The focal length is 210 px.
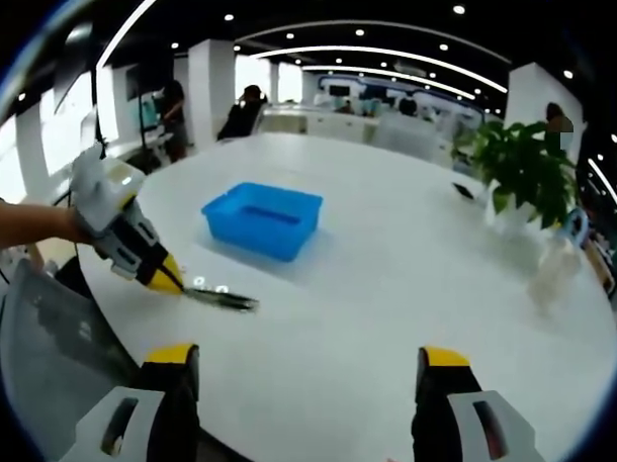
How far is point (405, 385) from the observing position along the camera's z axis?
0.527ft

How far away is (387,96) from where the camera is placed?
420.3 cm

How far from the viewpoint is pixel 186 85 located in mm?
3047

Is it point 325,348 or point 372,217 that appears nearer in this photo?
point 325,348

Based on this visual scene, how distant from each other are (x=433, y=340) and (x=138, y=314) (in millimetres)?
380

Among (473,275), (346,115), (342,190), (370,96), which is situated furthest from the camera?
(370,96)

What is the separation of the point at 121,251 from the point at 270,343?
193mm

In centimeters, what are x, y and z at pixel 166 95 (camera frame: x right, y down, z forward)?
(-153.4, -151.5, 160.7)

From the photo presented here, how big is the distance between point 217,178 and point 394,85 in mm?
5375

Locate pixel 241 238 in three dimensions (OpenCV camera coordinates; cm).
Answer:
(-10.3, 1.0, 31.7)

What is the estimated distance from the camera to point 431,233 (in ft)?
1.277

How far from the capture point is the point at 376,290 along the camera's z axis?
0.268m

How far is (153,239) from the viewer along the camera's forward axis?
21.5 cm

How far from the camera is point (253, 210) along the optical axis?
409 mm

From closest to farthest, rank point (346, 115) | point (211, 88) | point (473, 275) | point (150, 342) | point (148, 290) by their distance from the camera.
1. point (150, 342)
2. point (148, 290)
3. point (473, 275)
4. point (346, 115)
5. point (211, 88)

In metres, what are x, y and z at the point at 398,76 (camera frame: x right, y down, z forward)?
(2.161, -3.795, 3.873)

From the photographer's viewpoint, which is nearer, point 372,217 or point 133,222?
point 133,222

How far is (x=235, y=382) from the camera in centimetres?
16.1

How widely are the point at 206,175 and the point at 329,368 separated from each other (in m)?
0.614

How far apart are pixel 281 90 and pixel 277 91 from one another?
12.7cm

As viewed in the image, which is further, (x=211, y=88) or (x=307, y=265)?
(x=211, y=88)

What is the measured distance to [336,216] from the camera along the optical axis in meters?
0.413

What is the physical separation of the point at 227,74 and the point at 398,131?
3.745 metres
